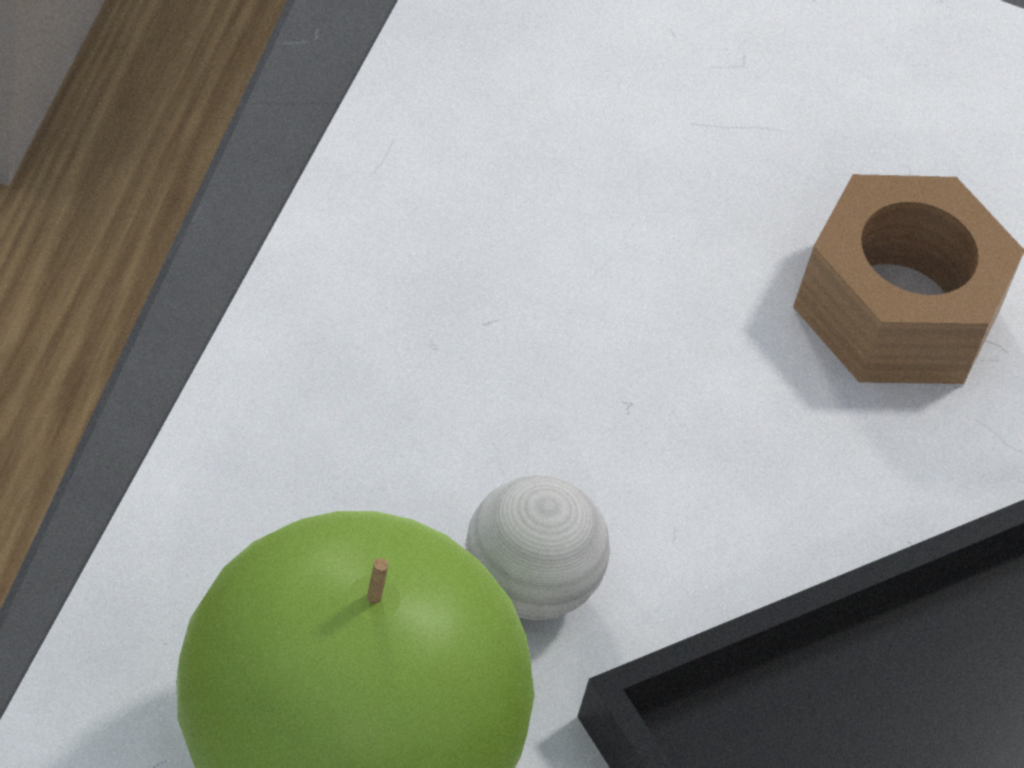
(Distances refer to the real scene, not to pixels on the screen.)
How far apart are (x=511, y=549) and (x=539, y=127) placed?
0.128 m

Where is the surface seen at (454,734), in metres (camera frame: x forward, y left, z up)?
(0.590, 0.010, -0.059)

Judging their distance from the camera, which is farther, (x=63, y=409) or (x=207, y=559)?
(x=63, y=409)

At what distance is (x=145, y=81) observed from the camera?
197.0 cm

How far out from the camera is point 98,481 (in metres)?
0.671

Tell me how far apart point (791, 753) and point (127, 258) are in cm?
127.5

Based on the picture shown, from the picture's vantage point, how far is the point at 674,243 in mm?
726

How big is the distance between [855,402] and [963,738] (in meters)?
0.081

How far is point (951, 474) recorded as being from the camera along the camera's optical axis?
2.297 ft

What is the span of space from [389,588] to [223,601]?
0.029 meters

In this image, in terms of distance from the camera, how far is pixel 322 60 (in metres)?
0.746

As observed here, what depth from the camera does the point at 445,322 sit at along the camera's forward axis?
0.705 metres

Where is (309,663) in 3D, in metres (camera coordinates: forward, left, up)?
(0.586, 0.034, -0.047)

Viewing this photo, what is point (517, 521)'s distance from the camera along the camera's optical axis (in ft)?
2.118

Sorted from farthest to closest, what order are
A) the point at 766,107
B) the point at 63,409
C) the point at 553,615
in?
the point at 63,409
the point at 766,107
the point at 553,615

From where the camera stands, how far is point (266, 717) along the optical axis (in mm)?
587

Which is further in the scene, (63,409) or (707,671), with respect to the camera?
(63,409)
